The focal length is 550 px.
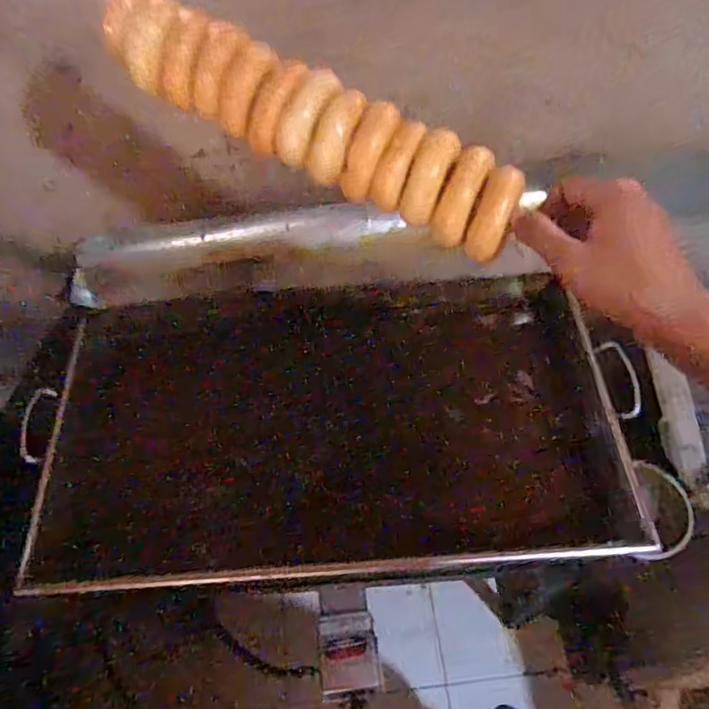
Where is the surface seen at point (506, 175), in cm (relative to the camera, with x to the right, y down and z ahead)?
(10.9, -12.8, 40.2)

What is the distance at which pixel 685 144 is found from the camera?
0.684m

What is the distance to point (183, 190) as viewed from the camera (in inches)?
36.23

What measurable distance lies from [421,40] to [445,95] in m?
0.084

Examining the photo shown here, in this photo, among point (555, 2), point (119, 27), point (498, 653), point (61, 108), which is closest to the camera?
point (119, 27)

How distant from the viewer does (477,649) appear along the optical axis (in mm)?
1399

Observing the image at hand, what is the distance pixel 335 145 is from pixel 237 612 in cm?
71.7

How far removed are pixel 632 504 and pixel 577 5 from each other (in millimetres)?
648

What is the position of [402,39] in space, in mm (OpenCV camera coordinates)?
(70, -467, 837)

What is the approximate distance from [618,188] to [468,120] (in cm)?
24.7

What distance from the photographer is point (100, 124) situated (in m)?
0.826

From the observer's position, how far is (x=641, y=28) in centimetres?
66.2

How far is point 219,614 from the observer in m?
0.825

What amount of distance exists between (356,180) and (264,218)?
58.3 cm

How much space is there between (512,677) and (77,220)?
1.413m

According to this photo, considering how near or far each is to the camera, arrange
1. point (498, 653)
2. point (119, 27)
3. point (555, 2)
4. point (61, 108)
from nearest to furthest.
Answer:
point (119, 27)
point (555, 2)
point (61, 108)
point (498, 653)

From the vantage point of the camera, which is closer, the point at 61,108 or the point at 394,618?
the point at 61,108

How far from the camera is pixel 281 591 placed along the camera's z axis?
2.794 ft

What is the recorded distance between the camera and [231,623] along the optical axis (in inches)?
32.57

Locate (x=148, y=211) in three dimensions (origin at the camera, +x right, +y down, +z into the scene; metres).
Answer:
(-0.344, -0.235, 0.911)

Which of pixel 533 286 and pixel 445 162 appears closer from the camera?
pixel 445 162

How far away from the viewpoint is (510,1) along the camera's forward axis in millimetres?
740

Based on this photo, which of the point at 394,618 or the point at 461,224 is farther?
the point at 394,618
